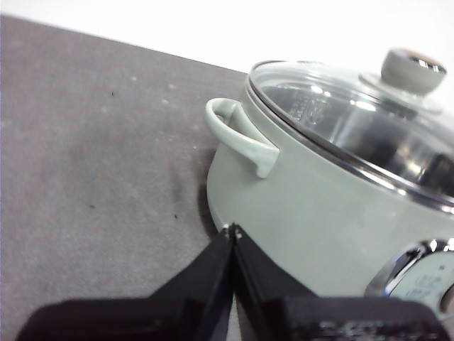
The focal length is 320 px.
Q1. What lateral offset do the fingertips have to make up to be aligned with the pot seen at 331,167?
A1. My estimate is 6.0 cm to the right.

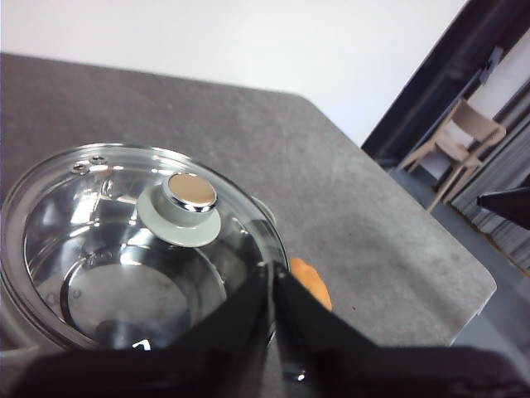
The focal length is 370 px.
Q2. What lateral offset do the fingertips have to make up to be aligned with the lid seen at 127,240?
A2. My estimate is 15.6 cm to the left.

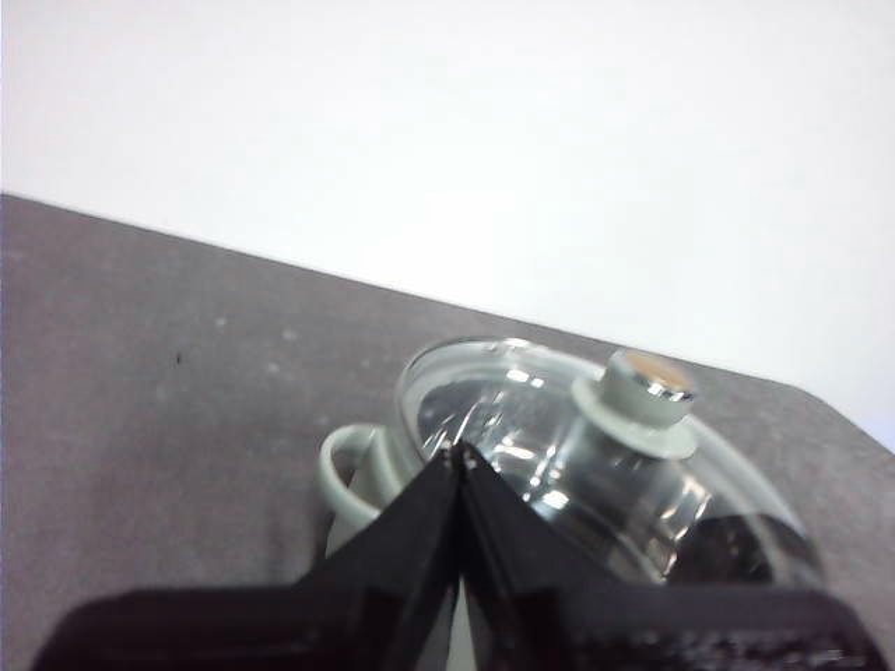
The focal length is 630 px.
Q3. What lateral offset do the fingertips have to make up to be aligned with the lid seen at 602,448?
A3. My estimate is 7.5 cm to the right.

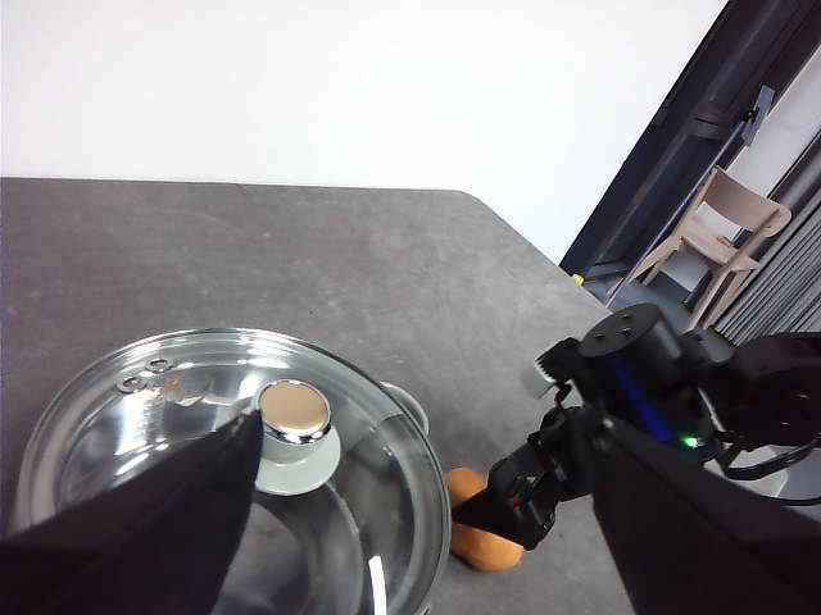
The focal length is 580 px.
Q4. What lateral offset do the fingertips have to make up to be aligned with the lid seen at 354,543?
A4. My estimate is 4.8 cm to the left.

